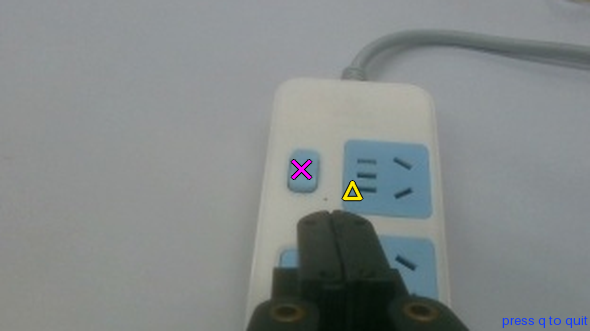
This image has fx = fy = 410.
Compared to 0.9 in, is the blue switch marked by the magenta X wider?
no
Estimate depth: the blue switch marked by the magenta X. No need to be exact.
7 in or so.
